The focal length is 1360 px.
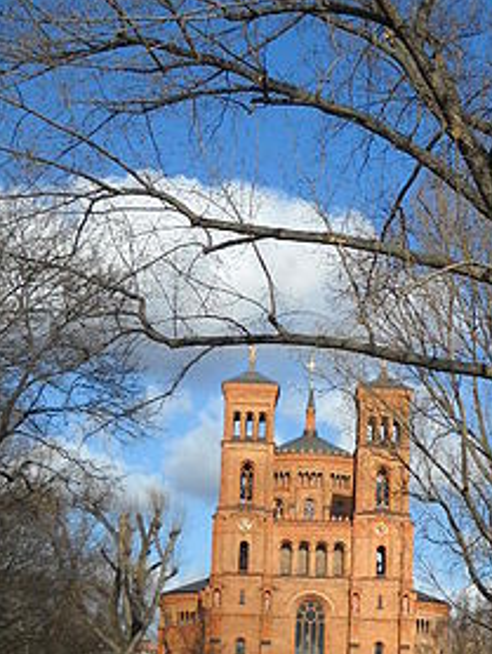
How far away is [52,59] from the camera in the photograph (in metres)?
14.4

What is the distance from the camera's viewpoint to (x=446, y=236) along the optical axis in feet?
67.5

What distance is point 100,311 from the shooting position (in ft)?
49.8

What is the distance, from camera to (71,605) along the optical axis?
43.0 meters

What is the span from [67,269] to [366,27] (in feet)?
14.2

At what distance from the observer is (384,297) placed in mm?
15353

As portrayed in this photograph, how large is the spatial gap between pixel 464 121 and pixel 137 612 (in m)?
40.5

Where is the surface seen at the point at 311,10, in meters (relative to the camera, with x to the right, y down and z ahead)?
(0.70, -3.31, 14.45)

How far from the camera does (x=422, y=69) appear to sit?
14.7m

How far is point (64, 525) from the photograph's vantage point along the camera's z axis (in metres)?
34.1

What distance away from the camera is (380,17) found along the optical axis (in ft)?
48.3

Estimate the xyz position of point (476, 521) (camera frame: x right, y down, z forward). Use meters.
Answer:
(4.84, 4.08, 28.28)

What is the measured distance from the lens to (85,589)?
150ft

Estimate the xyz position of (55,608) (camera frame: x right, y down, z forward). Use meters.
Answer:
(-5.69, 8.42, 40.90)
